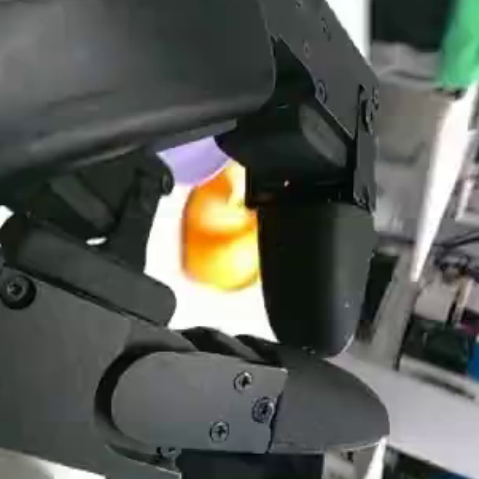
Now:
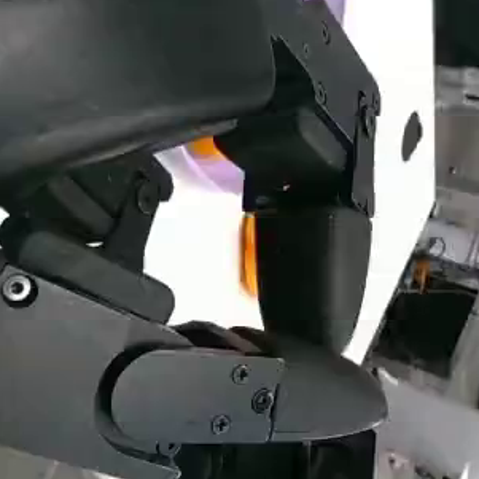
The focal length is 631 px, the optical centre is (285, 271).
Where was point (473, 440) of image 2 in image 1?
[392, 399]
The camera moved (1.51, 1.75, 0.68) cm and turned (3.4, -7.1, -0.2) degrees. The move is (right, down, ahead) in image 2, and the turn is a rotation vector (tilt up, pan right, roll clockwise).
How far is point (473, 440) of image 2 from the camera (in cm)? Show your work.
Match in image 1: (392, 399)
Lens distortion: small
Without the rotation = (392, 399) rotated by (-3.4, 7.1, 0.2) degrees = (476, 444)
Disparity in y = 444 - 440 = 4 px, too small to triangulate
Depth by eye ≈ 338.3 cm
